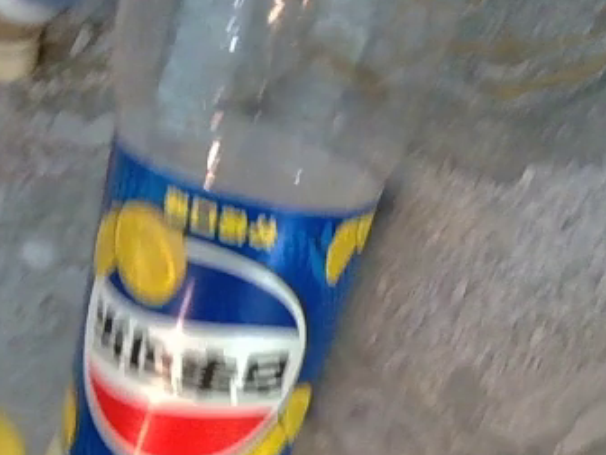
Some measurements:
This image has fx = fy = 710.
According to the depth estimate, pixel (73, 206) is 28.8 cm from the camera.
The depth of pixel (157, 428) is 14.8 cm.
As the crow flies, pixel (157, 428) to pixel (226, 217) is 4.8 cm.
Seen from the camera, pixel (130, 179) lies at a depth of 14.5 cm.
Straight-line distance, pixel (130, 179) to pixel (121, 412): 4.9 cm.
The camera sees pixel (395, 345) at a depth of 16.8 cm.
